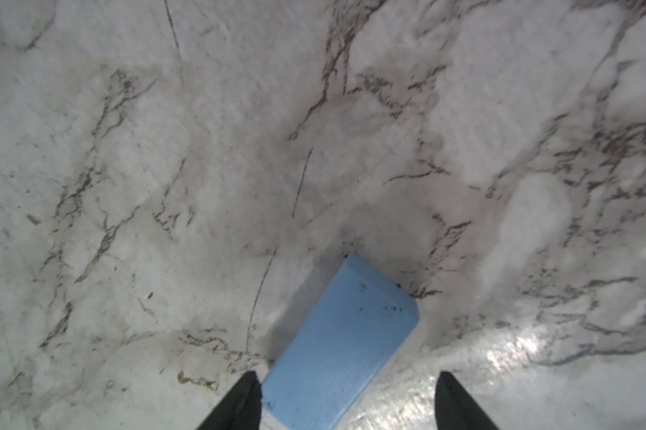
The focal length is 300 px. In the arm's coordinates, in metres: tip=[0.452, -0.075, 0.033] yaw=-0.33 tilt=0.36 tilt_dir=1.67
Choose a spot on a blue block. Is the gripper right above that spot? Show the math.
Blue block: at (363, 318)
Where the gripper would land: (348, 380)
Error right in the image ≈ 0.005 m
Error up in the image ≈ 0.022 m
Image right, in the arm's axes = (cos(yaw), sin(yaw)) = (cos(-0.33), sin(-0.33)) = (0.946, -0.324)
Image up, in the arm's axes = (-sin(yaw), cos(yaw)) = (0.324, 0.946)
Move = error right × image right + error up × image up = 0.005 × (0.946, -0.324) + 0.022 × (0.324, 0.946) = (0.012, 0.019) m
New position = tip + move = (0.452, -0.075) + (0.012, 0.019) = (0.464, -0.056) m
Distance to move = √(0.012² + 0.019²) = 0.022 m
Lined up (within 0.02 m)? 0.022 ≥ 0.02, so no
